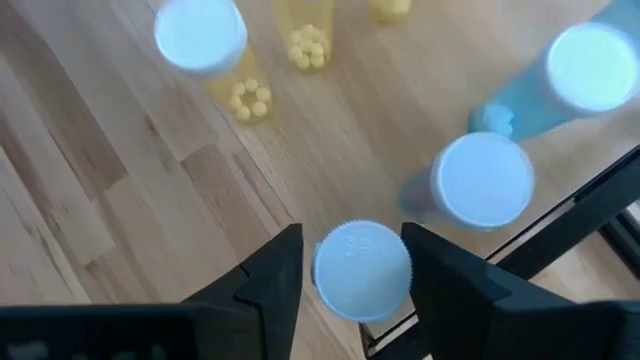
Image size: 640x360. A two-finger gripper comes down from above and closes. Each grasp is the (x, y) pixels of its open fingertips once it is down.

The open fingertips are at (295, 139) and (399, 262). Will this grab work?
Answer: No

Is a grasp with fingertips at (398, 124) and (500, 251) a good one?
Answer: Yes

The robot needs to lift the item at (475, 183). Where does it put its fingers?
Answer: [[428, 122], [464, 256]]

